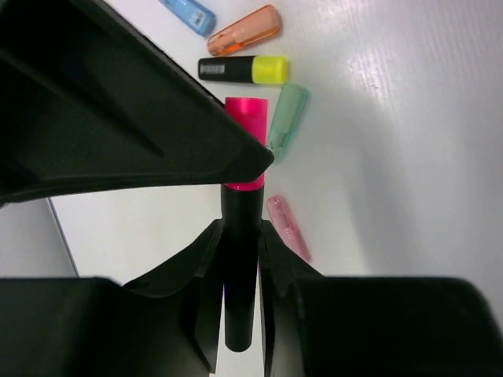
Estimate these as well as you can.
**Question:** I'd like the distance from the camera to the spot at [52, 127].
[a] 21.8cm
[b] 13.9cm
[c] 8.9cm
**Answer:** [c] 8.9cm

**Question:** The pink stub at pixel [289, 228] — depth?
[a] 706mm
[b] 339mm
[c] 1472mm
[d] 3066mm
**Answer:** [b] 339mm

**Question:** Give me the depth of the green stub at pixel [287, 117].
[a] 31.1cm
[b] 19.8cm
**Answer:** [a] 31.1cm

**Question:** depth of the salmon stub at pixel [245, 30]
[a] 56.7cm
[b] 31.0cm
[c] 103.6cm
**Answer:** [b] 31.0cm

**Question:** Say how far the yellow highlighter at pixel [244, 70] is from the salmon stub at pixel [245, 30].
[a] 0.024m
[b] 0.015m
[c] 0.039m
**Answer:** [c] 0.039m

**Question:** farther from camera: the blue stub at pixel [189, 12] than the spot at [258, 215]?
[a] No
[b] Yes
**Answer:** [b] Yes

